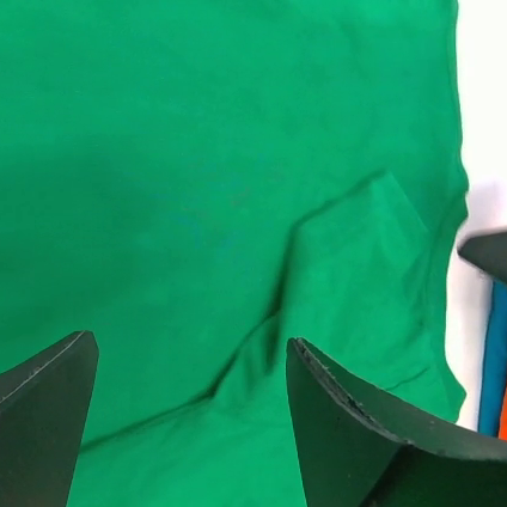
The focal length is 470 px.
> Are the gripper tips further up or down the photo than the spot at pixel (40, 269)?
The gripper tips are further down in the photo.
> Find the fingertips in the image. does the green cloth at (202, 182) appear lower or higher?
The green cloth at (202, 182) is higher in the image.
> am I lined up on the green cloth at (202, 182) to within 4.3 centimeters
Yes
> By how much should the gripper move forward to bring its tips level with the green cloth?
11.3 centimeters along the approach axis.
